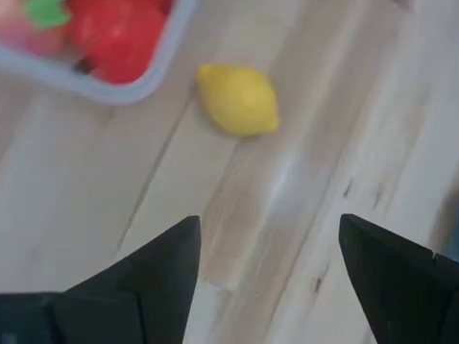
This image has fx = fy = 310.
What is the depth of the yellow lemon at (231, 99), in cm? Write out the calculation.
Real size ≈ 4.6 cm
Edge pixels: (203, 104), (273, 92)
Apparent size = sqrt((273 - 203)^2 + (104 - 92)^2) = 71 px
Distance from the camera = focal length * real size / apparent size = 310 * 4.6 / 71 = 20.1 cm
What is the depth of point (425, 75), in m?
0.26
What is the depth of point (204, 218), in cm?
22.5
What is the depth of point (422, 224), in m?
0.25
